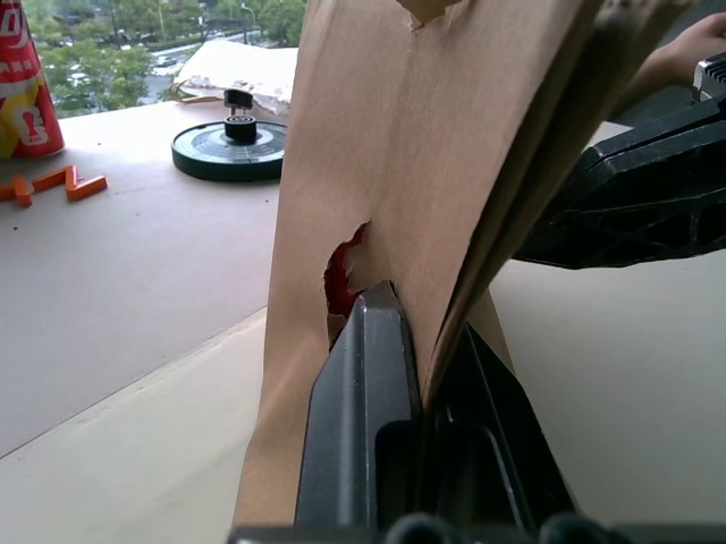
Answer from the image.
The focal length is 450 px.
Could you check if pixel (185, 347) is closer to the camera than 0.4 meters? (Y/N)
Y.
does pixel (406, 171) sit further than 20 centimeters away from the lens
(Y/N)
N.
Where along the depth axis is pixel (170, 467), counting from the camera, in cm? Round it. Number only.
15
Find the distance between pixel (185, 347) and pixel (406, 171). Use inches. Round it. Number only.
6
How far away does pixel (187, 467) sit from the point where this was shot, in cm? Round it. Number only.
15
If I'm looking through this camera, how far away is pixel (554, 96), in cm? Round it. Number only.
6
